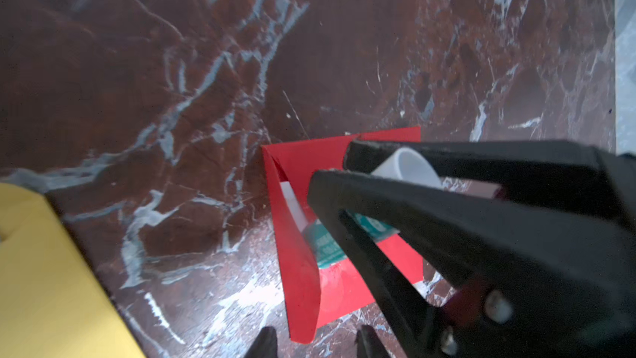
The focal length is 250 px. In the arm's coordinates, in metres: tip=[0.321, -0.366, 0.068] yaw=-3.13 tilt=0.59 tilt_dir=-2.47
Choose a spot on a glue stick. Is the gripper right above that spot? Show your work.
Glue stick: at (409, 168)
Spot straight below the gripper: (272, 280)
Error right in the picture: about 0.027 m
Error up in the picture: about 0.060 m
Picture right, in the arm's axes = (cos(yaw), sin(yaw)) = (cos(-3.13), sin(-3.13)) = (-1.000, -0.012)
Picture up, in the arm's axes = (-sin(yaw), cos(yaw)) = (0.012, -1.000)
Move = error right * picture right + error up * picture up = 0.027 * (-1.000, -0.012) + 0.060 * (0.012, -1.000) = (-0.026, -0.060) m
New position = tip + move = (0.321, -0.366) + (-0.026, -0.060) = (0.295, -0.426) m
Distance to move = sqrt((-0.026)^2 + (-0.060)^2) = 0.065 m
Lined up (within 0.02 m)? 0.065 >= 0.02, so no
